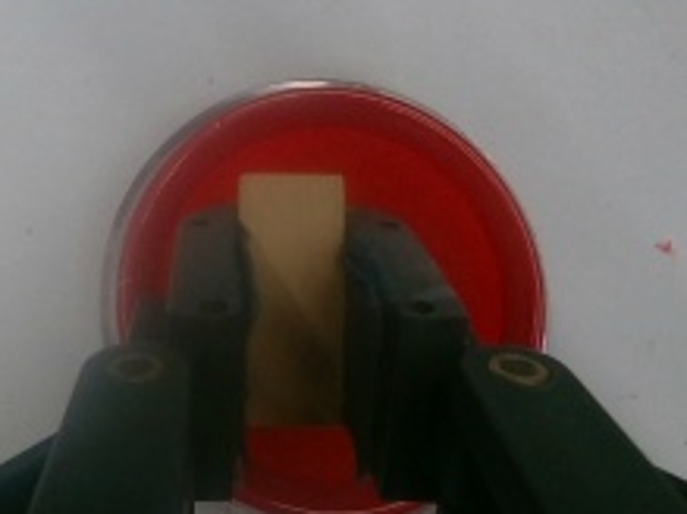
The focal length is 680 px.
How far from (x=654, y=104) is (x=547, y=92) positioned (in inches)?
0.99

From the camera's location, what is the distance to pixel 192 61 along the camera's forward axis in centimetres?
13.1

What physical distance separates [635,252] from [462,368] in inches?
3.59

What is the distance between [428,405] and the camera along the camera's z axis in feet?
0.266

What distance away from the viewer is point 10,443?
0.369 feet

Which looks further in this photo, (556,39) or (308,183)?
(556,39)

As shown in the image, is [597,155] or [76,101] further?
[597,155]

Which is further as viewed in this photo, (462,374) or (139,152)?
(139,152)

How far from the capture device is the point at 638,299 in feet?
0.501

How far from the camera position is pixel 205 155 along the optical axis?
0.115 metres

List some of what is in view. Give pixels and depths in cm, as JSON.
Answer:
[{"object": "small tan block", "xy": [290, 286], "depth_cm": 9.7}]

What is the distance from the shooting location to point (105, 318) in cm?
12.0

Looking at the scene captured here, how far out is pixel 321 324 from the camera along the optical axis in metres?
0.098

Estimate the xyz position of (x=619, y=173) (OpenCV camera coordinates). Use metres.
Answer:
(0.057, -0.018, 0.155)

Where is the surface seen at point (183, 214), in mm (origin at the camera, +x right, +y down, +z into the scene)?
(-27, -7, 113)

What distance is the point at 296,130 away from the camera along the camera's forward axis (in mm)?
123

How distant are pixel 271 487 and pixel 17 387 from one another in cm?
4.8

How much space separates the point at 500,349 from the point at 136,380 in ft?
0.134
